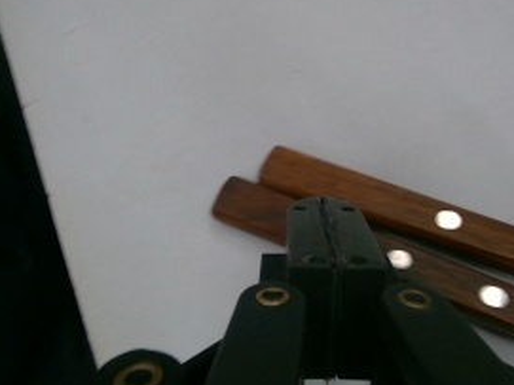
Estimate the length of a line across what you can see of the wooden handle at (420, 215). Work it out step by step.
Real span ≈ 1.2 cm
Edges: (414, 236), (427, 198)
Span in pixels = √((427 − 414)² + (236 − 198)²) = 40 px
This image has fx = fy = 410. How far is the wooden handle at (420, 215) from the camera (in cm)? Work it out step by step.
Depth = focal length × real span / span in pixels = 410 × 1.2 / 40 = 12.3 cm
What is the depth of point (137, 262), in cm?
13.6
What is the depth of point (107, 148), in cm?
16.0
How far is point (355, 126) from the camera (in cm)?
15.2
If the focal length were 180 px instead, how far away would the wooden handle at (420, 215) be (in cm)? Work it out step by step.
Depth = focal length × real span / span in pixels = 180 × 1.2 / 40 = 5.4 cm
